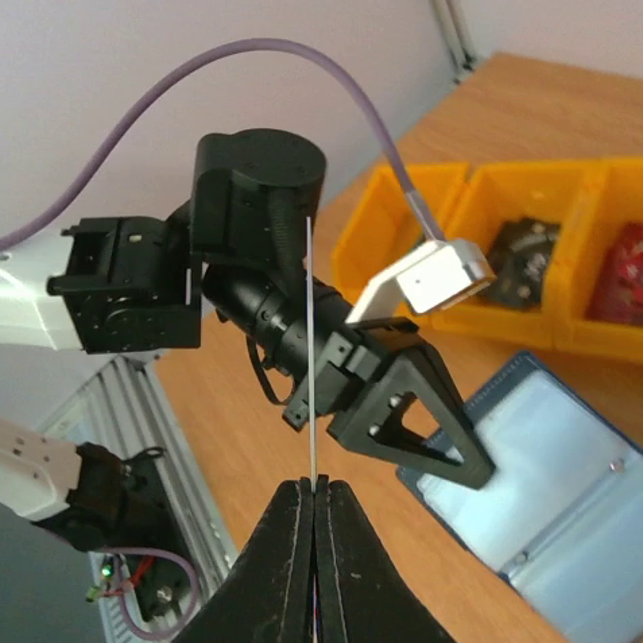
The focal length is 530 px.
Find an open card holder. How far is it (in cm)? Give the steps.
Pixel: (584, 504)
Opposite edges: (508, 581), (634, 443)
Apparent span = sqrt((634 - 508)**2 + (581 - 443)**2) = 187 px
Physical span ~ 9.3 cm
Distance from the camera = focal length * physical span / apparent span = 530 * 9.3 / 187 = 26.4 cm
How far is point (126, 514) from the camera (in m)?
0.551
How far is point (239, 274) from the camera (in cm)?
32.3
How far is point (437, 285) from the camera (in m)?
0.269
